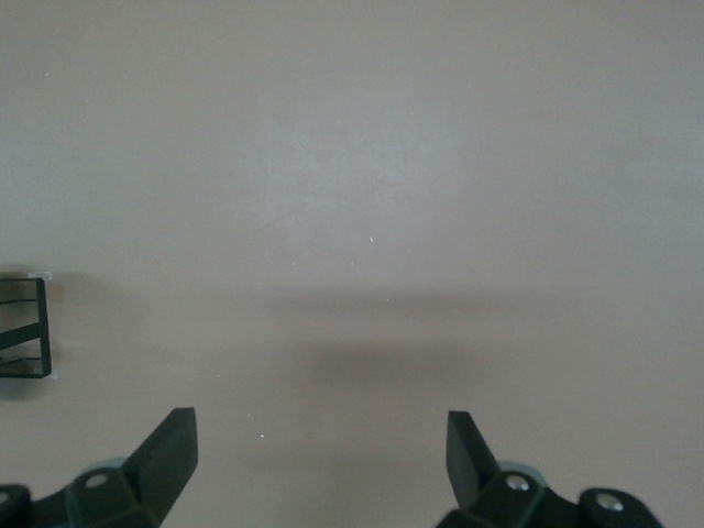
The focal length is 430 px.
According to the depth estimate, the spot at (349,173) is 20.8 inches from the camera.
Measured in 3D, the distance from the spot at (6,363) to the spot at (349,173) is 20.1 inches.
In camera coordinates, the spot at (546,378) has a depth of 21.7 inches.
